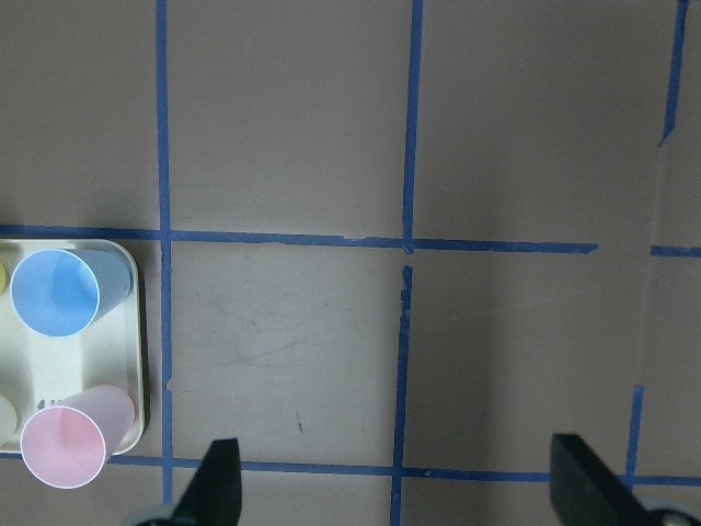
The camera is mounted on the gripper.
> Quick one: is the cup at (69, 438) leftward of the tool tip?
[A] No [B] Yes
B
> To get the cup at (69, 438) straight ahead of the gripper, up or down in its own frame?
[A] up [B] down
B
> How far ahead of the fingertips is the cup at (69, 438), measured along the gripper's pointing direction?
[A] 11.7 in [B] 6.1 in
A
